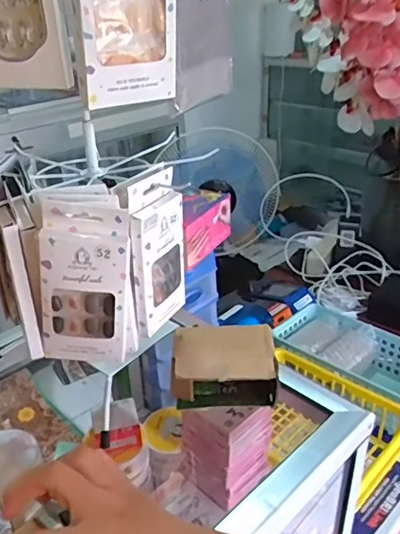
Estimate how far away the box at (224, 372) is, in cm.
52.9
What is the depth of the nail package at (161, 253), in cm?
47.3
